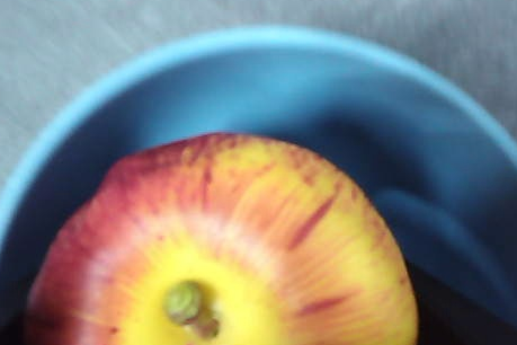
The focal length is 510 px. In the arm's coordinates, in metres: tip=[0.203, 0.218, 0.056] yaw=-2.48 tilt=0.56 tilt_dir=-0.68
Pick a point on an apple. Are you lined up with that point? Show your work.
Apple: pixel (228, 280)
Spot straight below the gripper: (229, 265)
Error right in the image ≈ 0.006 m
Error up in the image ≈ 0.001 m
Image right, in the arm's axes = (cos(yaw), sin(yaw)) = (cos(-2.48), sin(-2.48)) = (-0.789, -0.614)
Image up, in the arm's axes = (-sin(yaw), cos(yaw)) = (0.614, -0.789)
Move = error right × image right + error up × image up = 0.006 × (-0.789, -0.614) + 0.001 × (0.614, -0.789) = (-0.004, -0.004) m
New position = tip + move = (0.203, 0.218) + (-0.004, -0.004) = (0.199, 0.214) m
Length of the move = √((-0.004)² + (-0.004)²) = 0.006 m
Lined up (within 0.02 m)? 0.006 < 0.02, so yes
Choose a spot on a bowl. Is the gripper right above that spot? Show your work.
Bowl: pixel (465, 202)
Spot straight below the gripper: (229, 265)
Error right in the image ≈ 0.055 m
Error up in the image ≈ 0.015 m
Image right, in the arm's axes = (cos(yaw), sin(yaw)) = (cos(-2.48), sin(-2.48)) = (-0.789, -0.614)
Image up, in the arm's axes = (-sin(yaw), cos(yaw)) = (0.614, -0.789)
Move = error right × image right + error up × image up = 0.055 × (-0.789, -0.614) + 0.015 × (0.614, -0.789) = (-0.034, -0.046) m
New position = tip + move = (0.203, 0.218) + (-0.034, -0.046) = (0.169, 0.172) m
Length of the move = √((-0.034)² + (-0.046)²) = 0.057 m
Lined up (within 0.02 m)? 0.057 ≥ 0.02, so no
